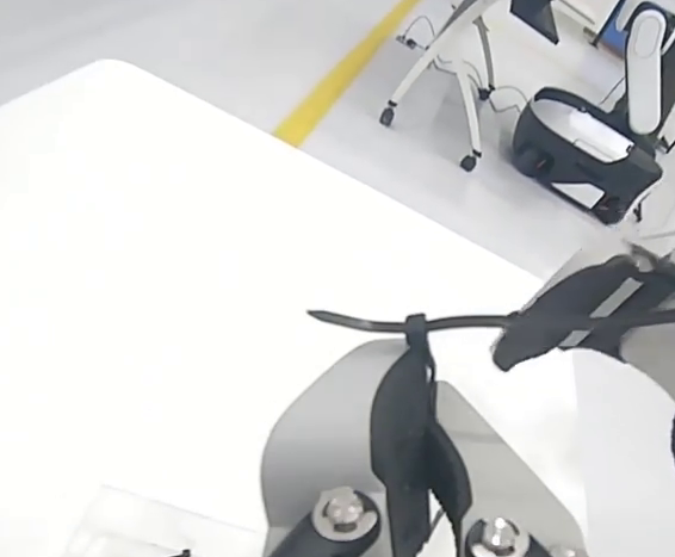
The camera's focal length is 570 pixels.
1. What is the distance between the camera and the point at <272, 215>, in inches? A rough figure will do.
Roughly 23 in from the viewpoint.
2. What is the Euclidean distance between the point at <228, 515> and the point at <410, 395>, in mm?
About 263 mm apart.
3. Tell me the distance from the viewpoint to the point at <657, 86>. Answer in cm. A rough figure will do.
It's 233 cm away.
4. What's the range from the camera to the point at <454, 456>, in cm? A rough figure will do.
I'd estimate 10 cm.
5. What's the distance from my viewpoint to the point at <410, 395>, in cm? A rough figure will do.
Looks like 12 cm.
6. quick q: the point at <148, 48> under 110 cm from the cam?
no
